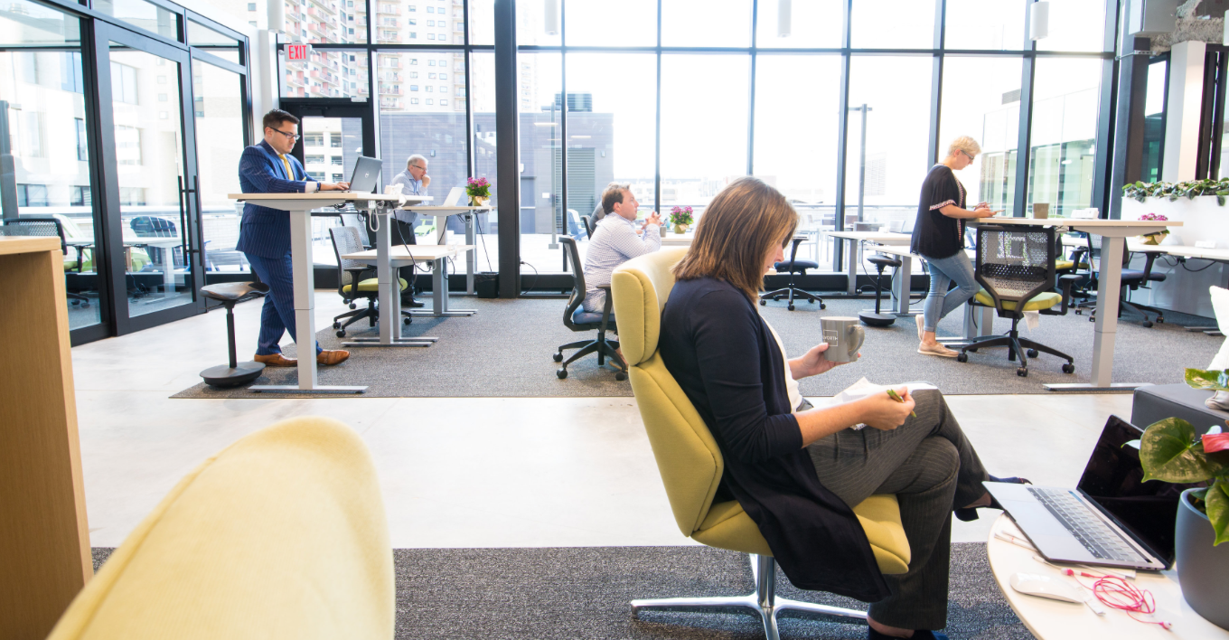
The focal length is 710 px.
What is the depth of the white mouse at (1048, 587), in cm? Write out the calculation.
Endpoints: (1010, 584), (1087, 598)
True size ≈ 12.2 cm
Size in pixels = √((1087 - 1010)² + (598 - 584)²) = 78 px
Depth = focal length · true size / size in pixels = 710 · 12.2 / 78 = 111.1 cm
